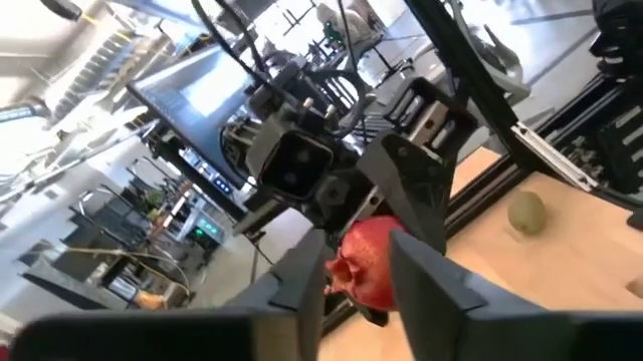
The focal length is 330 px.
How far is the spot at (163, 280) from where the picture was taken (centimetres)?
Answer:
503 centimetres
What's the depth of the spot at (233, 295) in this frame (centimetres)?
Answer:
368 centimetres
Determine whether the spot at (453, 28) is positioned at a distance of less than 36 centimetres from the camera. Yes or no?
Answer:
no
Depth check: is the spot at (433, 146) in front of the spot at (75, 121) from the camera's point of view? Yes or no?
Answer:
yes
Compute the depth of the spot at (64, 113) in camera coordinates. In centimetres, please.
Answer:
411 centimetres
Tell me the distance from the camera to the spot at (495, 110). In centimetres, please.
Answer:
56 centimetres
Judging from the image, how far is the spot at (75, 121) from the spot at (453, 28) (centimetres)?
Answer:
538 centimetres
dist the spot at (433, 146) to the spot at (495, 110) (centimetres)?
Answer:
42 centimetres
